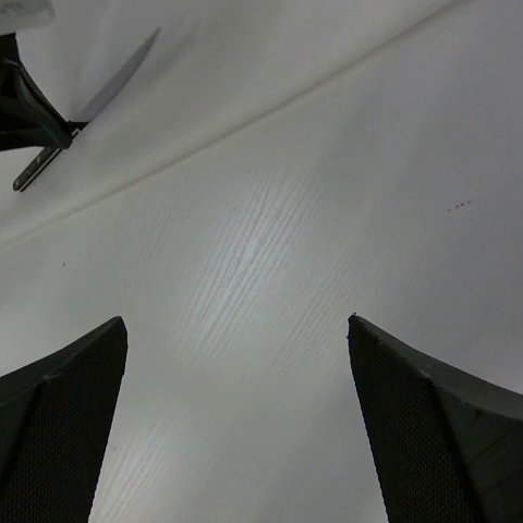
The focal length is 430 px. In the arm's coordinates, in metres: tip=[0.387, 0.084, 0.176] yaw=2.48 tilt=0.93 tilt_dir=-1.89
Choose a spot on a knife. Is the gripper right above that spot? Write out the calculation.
Knife: pixel (106, 95)
Spot straight below the gripper: (335, 288)
Gap right in the image ≈ -0.204 m
Gap up in the image ≈ 0.171 m
Image right, in the arm's axes = (cos(yaw), sin(yaw)) = (cos(2.48), sin(2.48)) = (-0.789, 0.614)
Image up, in the arm's axes = (-sin(yaw), cos(yaw)) = (-0.614, -0.789)
Move = gap right · image right + gap up · image up = -0.204 · (-0.789, 0.614) + 0.171 · (-0.614, -0.789) = (0.056, -0.260) m
Target = tip + move = (0.387, 0.084) + (0.056, -0.260) = (0.443, -0.176) m
Distance to move = √(0.056² + (-0.260)²) = 0.266 m
Lined up (within 0.02 m)? 0.266 ≥ 0.02, so no
